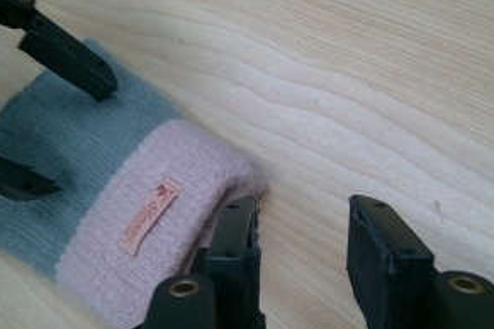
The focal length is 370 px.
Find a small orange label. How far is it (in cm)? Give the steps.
Pixel: (168, 189)
Endpoints: (125, 249), (172, 182)
Span in pixels = sqrt((172 - 125)^2 + (249 - 182)^2) = 82 px
Real span ≈ 3.1 cm
Depth = focal length * real span / span in pixels = 370 * 3.1 / 82 = 14.0 cm
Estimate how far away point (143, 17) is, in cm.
22.6
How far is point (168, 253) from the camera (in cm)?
13.6
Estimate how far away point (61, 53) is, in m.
0.168
